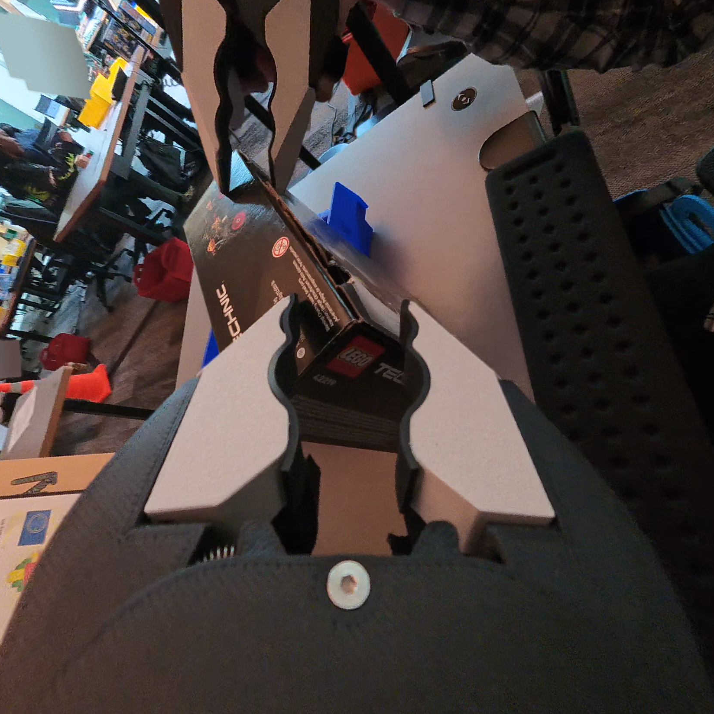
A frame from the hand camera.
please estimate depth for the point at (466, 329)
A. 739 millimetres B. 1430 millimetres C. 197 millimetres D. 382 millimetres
D.
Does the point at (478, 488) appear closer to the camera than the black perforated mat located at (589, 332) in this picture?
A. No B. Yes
B.
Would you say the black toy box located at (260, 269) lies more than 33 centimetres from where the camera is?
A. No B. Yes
A.
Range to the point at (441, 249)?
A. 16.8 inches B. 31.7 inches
A.
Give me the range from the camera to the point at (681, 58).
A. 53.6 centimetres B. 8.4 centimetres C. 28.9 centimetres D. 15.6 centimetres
C.
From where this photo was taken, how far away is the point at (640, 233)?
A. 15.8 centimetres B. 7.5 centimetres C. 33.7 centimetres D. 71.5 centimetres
D.
